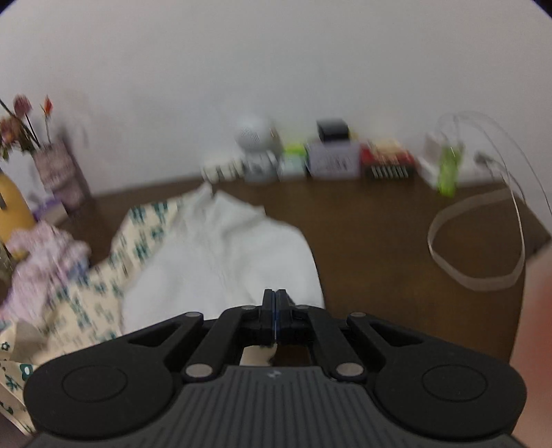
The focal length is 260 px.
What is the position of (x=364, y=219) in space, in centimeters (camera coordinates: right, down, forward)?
(13.3, -2.3, 37.4)

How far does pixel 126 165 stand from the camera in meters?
0.64

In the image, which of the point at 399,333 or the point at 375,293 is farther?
the point at 375,293

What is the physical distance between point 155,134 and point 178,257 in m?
0.39

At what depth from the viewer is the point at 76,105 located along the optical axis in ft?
1.73

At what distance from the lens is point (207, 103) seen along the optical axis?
0.51m

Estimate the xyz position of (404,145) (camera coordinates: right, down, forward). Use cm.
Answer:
(28.1, -19.6, 49.4)

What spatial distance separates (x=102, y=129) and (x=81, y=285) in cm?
48.4

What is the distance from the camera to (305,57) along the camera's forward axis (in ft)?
1.38

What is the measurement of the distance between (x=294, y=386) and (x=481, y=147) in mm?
653

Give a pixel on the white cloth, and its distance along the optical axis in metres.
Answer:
(221, 255), 0.347 metres

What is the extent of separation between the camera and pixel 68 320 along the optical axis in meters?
0.28

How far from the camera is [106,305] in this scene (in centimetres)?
30.1

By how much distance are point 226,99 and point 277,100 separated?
113mm

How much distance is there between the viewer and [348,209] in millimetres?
402

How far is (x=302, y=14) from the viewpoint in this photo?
0.36 meters

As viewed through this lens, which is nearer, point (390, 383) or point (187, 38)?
point (390, 383)
